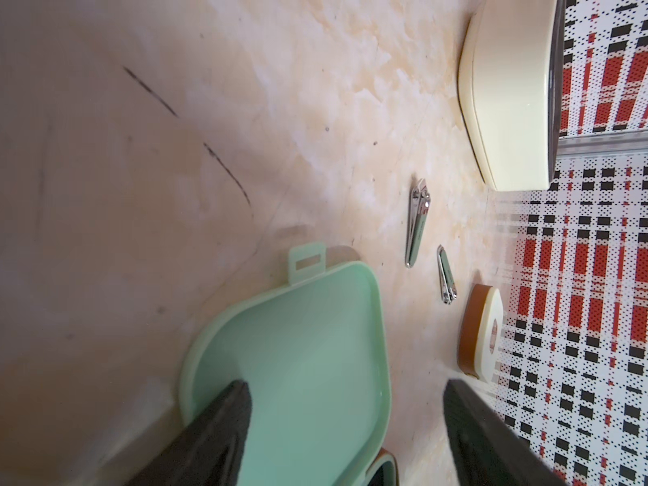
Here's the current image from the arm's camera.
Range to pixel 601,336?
552 millimeters.
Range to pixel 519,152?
261 millimeters.
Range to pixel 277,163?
107 millimeters.
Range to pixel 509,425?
630 millimeters.
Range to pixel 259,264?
106 millimeters.
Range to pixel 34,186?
63 millimeters.
